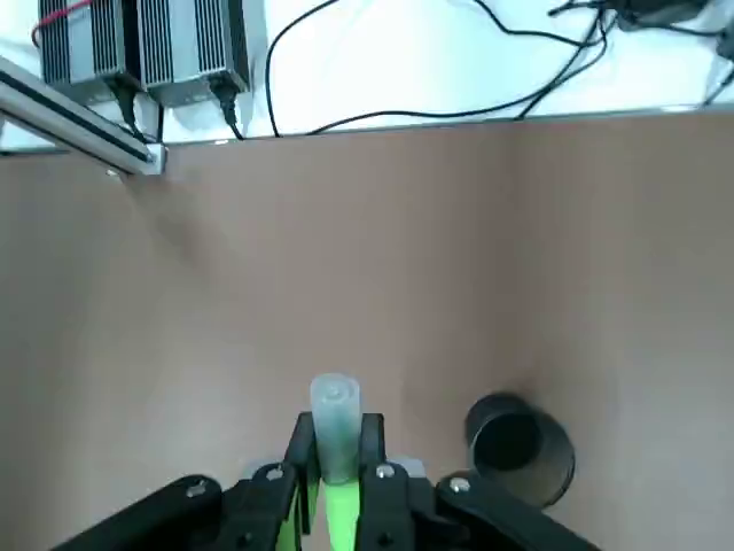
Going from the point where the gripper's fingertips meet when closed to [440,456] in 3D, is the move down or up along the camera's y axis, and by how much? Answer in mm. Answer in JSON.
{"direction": "down", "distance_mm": 141}

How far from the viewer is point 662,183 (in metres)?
0.476

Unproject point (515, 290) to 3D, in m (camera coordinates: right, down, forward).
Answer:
(0.162, 0.015, 0.490)

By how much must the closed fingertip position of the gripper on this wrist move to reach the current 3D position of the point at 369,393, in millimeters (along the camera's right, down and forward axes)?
(10, 77, 349)

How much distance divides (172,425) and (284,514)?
510 millimetres

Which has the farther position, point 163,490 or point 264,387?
point 264,387

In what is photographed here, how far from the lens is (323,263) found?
0.531 m

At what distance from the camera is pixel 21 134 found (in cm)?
63.2

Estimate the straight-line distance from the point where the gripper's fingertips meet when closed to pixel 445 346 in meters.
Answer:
0.354

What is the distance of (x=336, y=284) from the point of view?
0.526m

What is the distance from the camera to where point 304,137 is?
55.4 cm

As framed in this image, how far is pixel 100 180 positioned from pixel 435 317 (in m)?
0.480

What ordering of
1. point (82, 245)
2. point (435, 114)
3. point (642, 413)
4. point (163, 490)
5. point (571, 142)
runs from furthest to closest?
point (82, 245) > point (435, 114) > point (571, 142) > point (642, 413) > point (163, 490)

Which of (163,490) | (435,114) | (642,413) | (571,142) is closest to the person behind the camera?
(163,490)

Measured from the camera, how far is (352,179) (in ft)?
1.760

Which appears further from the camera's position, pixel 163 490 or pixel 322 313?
pixel 322 313

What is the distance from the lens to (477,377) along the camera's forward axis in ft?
1.597

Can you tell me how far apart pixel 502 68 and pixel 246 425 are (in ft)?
1.716

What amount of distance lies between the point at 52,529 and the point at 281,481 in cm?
63.4

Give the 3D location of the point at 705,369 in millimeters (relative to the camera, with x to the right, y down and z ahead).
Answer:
(345, 94, 450)

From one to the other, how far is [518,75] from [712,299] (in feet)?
1.063

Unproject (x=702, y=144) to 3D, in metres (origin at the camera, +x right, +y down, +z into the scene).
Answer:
(0.358, -0.143, 0.472)

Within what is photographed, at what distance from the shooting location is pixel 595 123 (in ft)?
1.623

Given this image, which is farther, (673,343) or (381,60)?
(381,60)

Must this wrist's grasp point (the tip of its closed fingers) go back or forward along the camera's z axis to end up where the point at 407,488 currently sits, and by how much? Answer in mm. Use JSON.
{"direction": "back", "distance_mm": 52}

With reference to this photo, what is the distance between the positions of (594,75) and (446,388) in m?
0.398

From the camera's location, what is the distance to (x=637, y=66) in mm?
503
